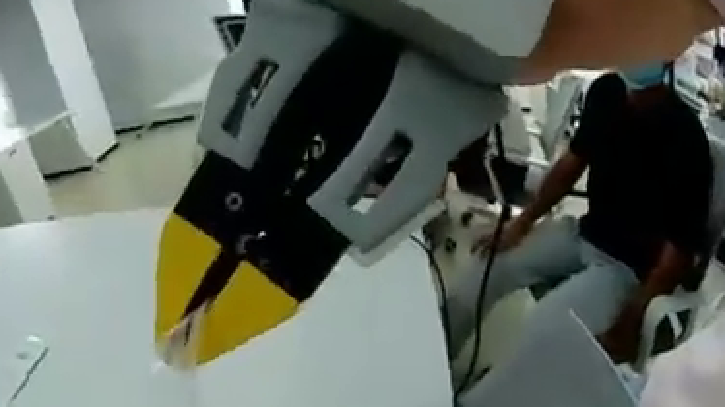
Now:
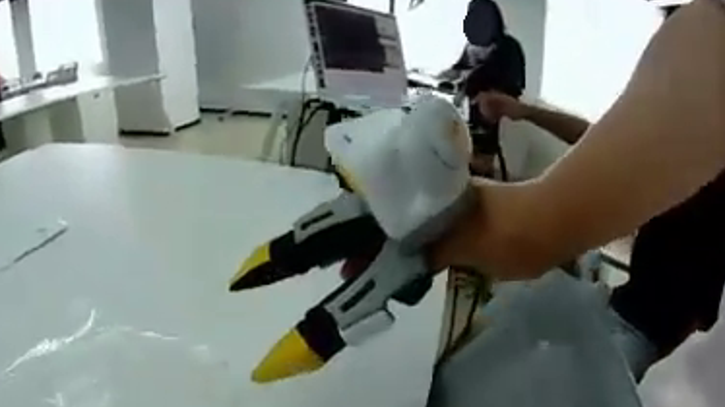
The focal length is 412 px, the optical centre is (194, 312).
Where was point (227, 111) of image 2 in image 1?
[144, 126]
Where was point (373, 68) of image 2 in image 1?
hidden
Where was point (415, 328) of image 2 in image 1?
[427, 372]
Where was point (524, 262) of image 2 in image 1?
moved
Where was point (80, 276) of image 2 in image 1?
[86, 406]
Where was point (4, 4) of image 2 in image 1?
out of view
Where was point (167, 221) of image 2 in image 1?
[148, 313]
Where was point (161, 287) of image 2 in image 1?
[175, 401]
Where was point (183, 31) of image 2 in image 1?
[80, 62]
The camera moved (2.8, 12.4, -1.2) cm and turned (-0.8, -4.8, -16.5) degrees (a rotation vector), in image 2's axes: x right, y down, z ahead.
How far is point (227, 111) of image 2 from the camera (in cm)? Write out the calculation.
Match in image 1: (144, 126)
Lens distortion: too large to triangulate
Estimated depth: about 475.2 cm
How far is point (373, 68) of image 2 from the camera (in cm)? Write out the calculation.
Match in image 1: hidden, so can't triangulate
Estimated depth: about 80.0 cm
